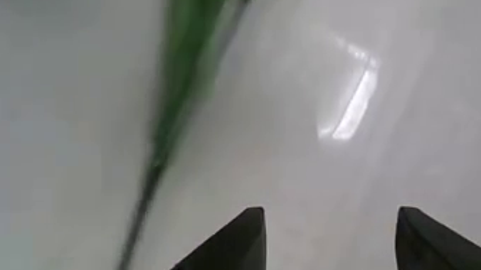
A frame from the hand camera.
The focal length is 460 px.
Across and up/down, how far is the blurred green stem at <191, 36> from where the TCP is pointing (cm)? Return JSON. Count right and up as positive. Answer: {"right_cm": -5.2, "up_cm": 3.3}
Say the depth of the blurred green stem at <191, 36>. I need it in cm. Return JSON. Answer: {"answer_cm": 19.6}
